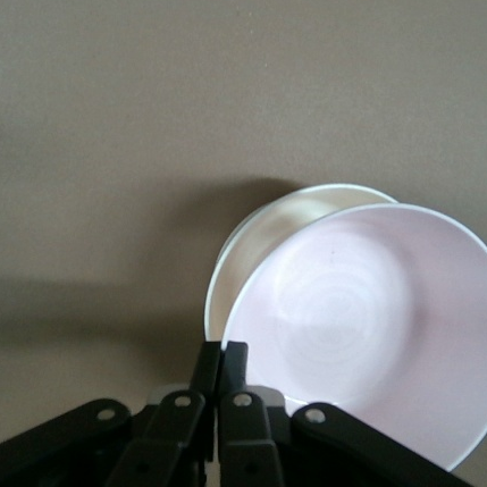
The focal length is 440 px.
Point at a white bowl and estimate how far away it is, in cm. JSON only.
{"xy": [278, 219], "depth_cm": 20.8}
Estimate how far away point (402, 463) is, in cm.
9.3
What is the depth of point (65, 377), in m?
0.217
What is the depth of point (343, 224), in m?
0.192
